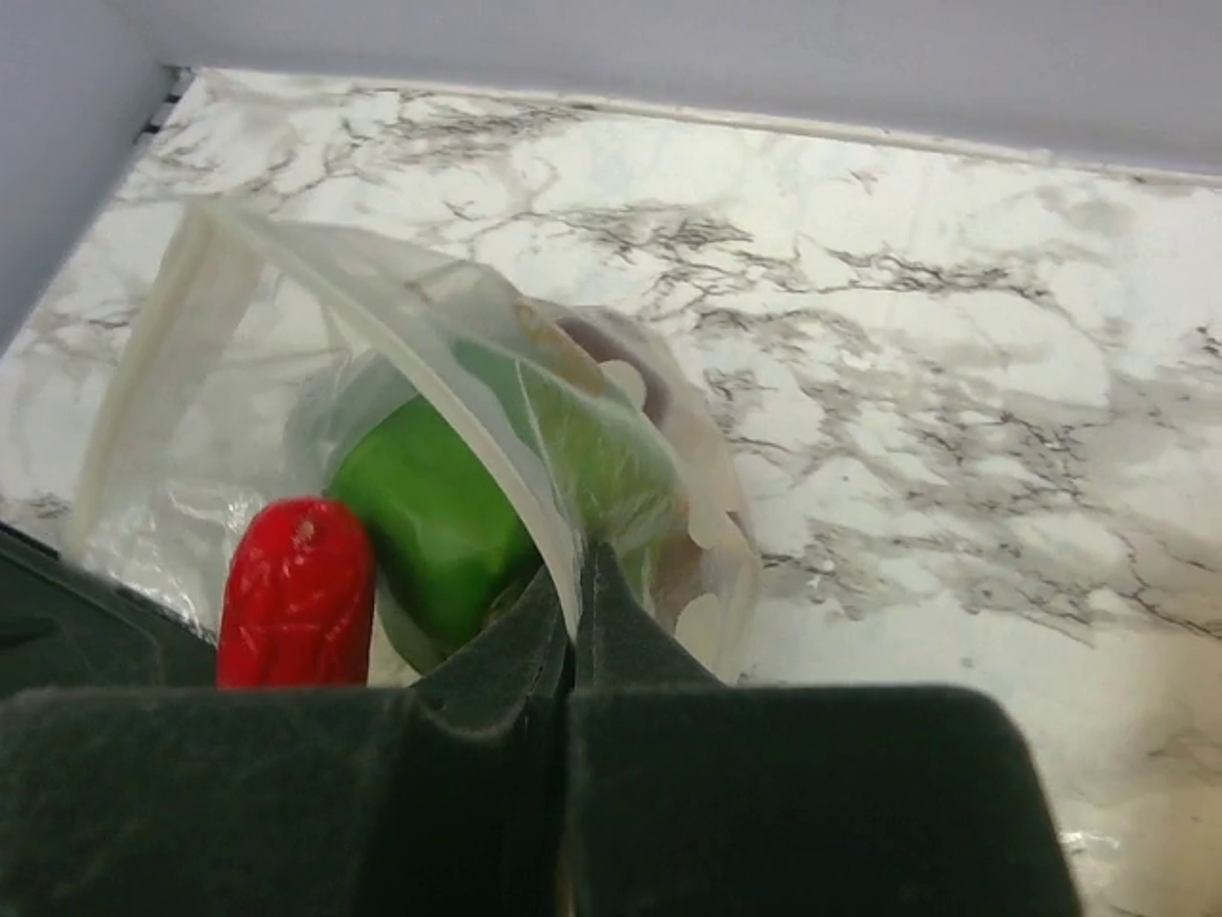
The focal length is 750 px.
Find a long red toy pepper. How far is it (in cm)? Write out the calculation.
Pixel: (298, 591)
Edges: (226, 593), (373, 593)
Span in pixels = 373 - 226 = 147 px
Real span ≈ 2.4 cm
Depth = focal length · real span / span in pixels = 750 · 2.4 / 147 = 12.2 cm
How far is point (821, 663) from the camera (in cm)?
30.5
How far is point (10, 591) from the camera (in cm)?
14.6
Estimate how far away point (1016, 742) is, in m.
0.033
